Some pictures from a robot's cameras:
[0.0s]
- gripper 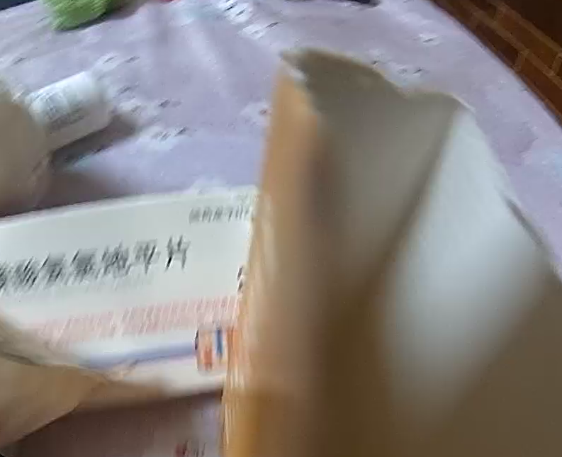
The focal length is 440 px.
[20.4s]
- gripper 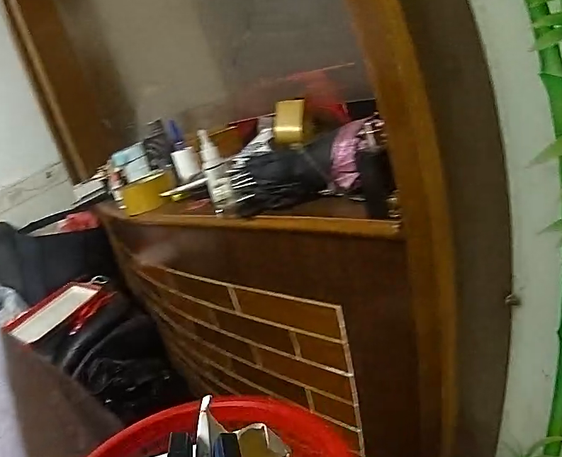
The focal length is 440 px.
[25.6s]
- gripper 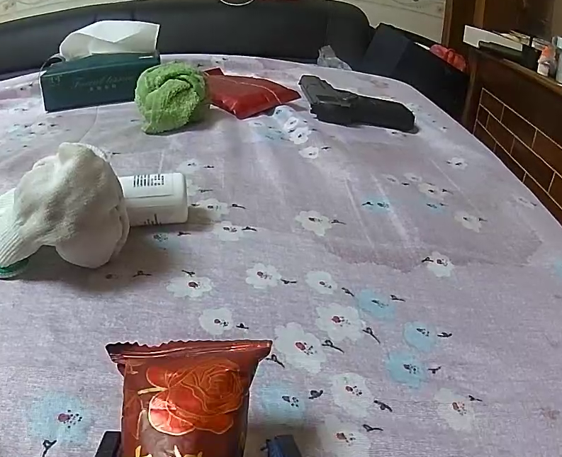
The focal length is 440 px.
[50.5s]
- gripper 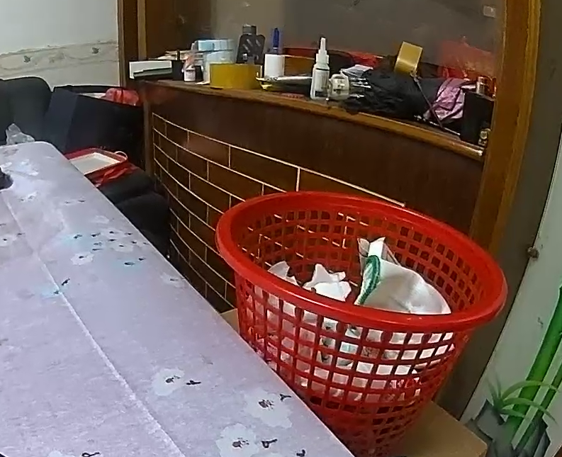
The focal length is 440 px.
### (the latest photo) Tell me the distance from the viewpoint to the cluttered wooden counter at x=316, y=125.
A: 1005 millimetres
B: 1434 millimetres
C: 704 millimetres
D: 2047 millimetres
C

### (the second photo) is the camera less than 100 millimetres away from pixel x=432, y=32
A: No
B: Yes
A

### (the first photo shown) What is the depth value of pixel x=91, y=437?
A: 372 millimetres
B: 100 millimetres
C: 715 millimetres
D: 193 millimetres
B

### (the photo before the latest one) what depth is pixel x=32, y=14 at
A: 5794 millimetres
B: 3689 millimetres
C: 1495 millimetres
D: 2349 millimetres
C

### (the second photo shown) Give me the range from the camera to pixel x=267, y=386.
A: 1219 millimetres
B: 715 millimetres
B

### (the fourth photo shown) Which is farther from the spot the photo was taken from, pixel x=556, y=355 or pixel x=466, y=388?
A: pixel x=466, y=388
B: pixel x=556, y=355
A

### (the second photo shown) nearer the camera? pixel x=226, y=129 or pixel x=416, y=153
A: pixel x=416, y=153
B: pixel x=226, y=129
A

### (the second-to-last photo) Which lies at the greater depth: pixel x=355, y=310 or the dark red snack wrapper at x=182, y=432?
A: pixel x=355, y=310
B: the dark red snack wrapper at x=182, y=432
A

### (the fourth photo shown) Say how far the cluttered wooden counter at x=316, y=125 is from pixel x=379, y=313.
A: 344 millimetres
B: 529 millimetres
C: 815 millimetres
B

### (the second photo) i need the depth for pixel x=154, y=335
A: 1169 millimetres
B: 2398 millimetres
A

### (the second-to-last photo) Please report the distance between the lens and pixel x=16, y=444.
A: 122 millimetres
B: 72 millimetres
A

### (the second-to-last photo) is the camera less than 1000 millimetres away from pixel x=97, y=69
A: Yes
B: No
A

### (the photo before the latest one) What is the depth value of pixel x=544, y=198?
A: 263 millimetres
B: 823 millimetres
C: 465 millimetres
B

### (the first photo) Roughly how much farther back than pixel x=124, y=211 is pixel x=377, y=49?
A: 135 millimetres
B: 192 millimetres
B

